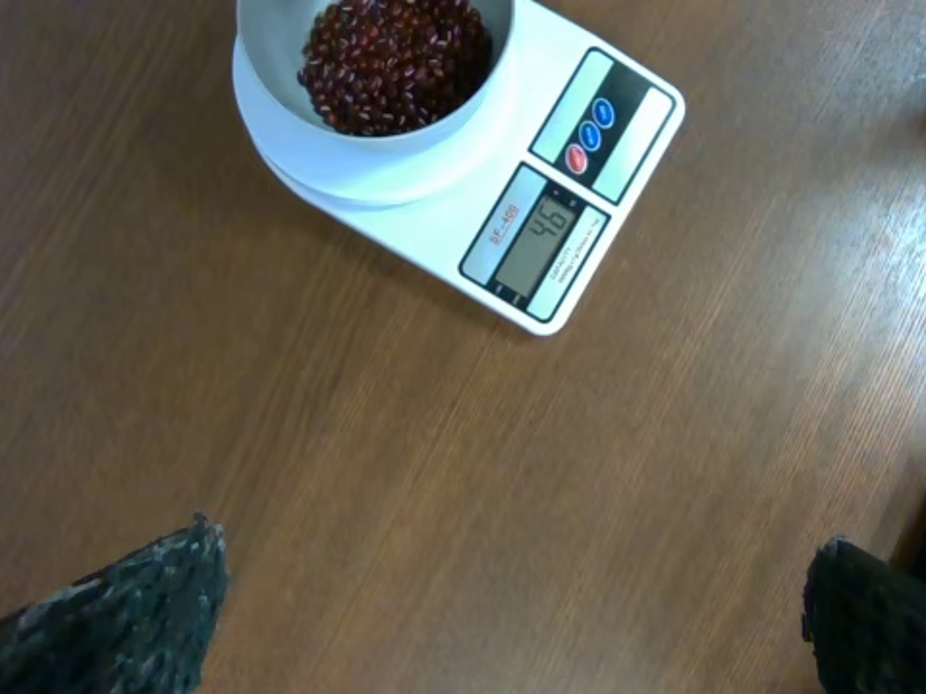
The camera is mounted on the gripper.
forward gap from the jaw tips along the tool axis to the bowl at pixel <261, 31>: 24 centimeters
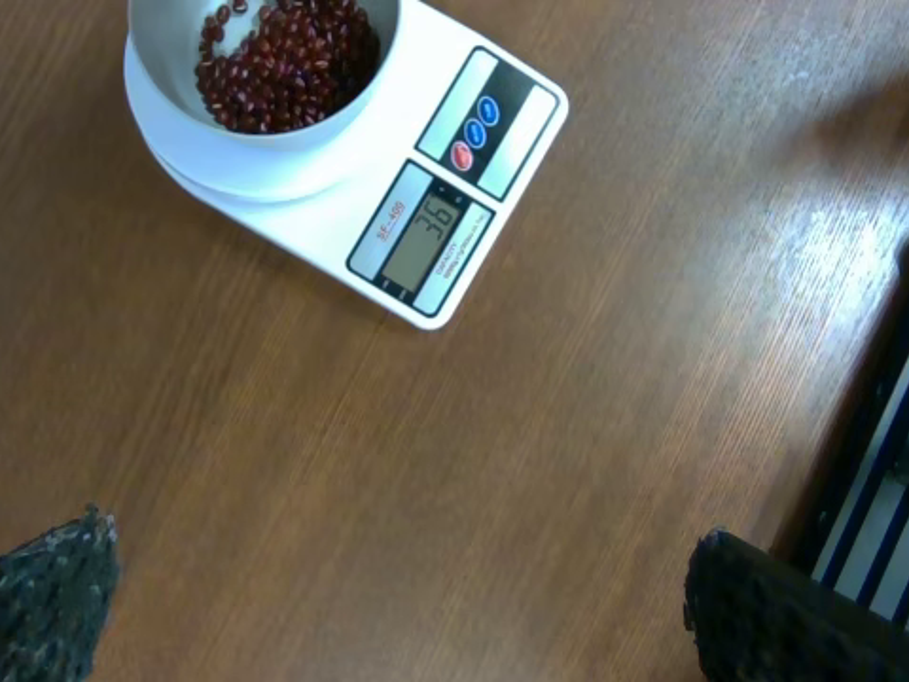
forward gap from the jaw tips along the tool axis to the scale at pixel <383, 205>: 25 centimeters
